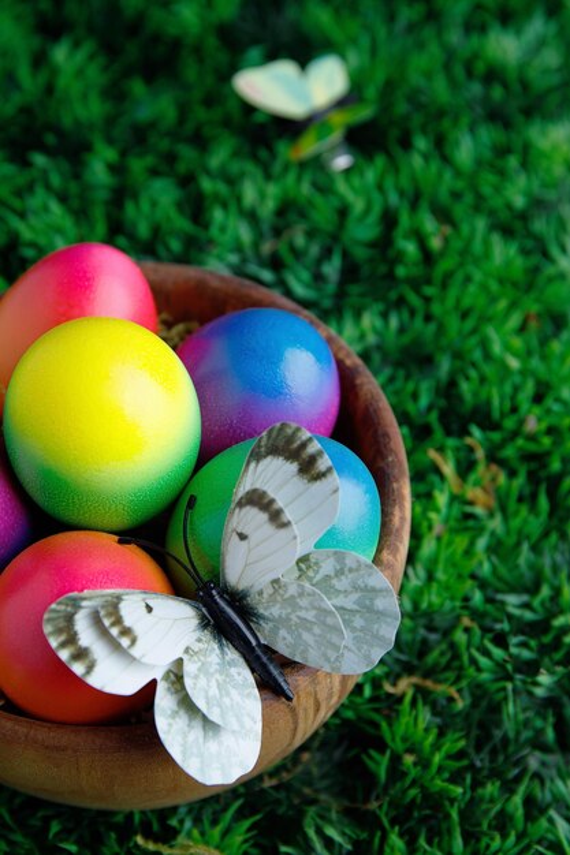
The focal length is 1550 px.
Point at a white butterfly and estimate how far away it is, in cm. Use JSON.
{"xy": [241, 612], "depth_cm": 35.2}
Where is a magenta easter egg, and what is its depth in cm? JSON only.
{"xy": [260, 376], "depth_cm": 38.8}
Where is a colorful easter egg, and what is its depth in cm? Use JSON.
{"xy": [219, 501], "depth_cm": 36.7}
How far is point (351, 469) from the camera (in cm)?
37.0
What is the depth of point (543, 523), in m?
0.48
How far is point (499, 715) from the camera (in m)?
0.44
